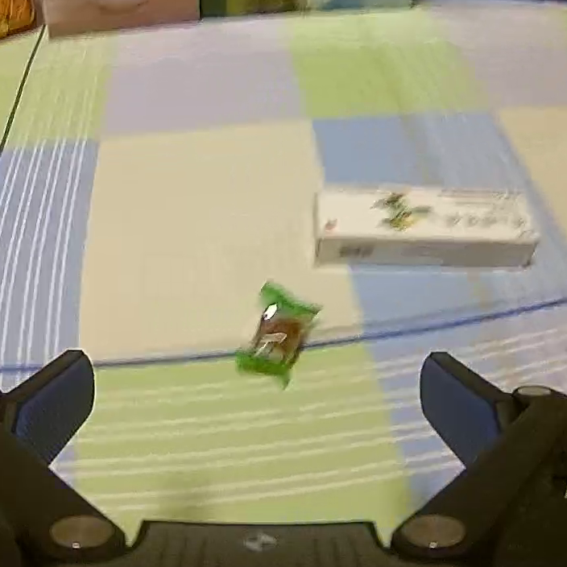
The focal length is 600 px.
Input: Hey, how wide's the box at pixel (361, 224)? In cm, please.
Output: ~4.4 cm.
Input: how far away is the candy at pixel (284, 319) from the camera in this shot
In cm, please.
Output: ~28.7 cm.
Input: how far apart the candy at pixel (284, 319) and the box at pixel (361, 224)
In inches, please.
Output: ~2.7 in.
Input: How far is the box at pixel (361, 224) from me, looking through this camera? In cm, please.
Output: ~31.6 cm.
